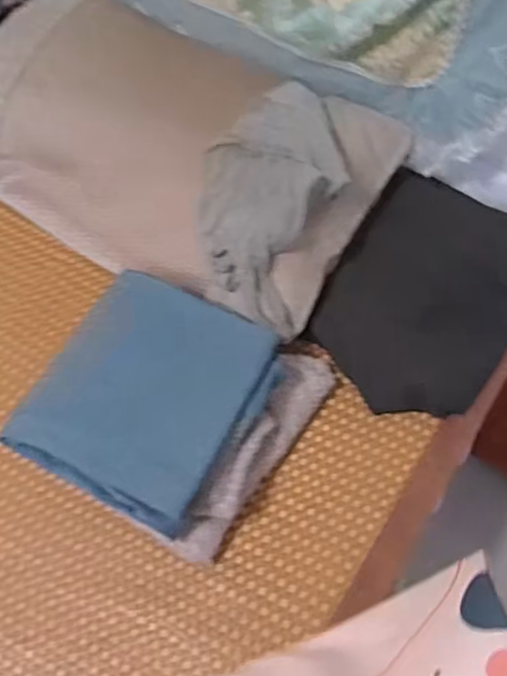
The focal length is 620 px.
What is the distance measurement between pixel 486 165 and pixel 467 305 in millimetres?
203

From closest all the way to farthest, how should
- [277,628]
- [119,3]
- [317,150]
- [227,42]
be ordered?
[277,628]
[317,150]
[227,42]
[119,3]

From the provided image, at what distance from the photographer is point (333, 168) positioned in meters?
0.83

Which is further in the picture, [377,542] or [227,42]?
[227,42]

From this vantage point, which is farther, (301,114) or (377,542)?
(301,114)

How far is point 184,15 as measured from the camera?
99.8 centimetres

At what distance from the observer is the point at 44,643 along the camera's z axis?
75.1 centimetres

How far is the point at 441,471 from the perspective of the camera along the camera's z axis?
0.82 meters

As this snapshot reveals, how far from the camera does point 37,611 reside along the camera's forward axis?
2.522 ft

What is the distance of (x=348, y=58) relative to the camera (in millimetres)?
863

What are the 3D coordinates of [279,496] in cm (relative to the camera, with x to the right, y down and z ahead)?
(3.7, 20.8, 80.2)

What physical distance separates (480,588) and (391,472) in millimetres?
343

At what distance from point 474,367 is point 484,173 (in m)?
0.28

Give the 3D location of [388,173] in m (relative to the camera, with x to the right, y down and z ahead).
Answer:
(0.207, -0.246, 0.925)

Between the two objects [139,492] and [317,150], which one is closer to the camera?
[139,492]

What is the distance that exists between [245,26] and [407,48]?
265 mm

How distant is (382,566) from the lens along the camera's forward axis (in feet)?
2.53

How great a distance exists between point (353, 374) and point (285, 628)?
0.35 m

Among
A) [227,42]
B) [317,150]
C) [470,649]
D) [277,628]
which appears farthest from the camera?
[227,42]

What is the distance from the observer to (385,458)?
81.3 centimetres

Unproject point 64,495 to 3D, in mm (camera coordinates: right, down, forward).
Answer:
(-243, 208, 833)

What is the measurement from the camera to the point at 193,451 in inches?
30.08

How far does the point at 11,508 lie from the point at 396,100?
782 millimetres
